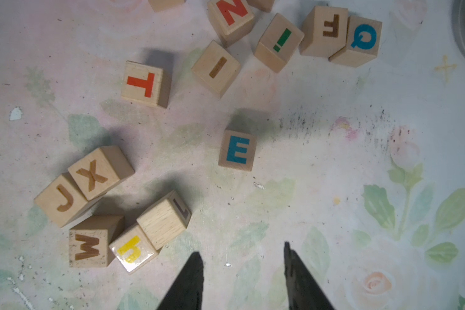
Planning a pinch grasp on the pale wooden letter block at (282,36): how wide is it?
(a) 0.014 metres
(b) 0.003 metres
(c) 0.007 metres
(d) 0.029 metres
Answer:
d
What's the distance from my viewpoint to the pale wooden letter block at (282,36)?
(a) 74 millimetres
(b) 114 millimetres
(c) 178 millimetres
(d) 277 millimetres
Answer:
c
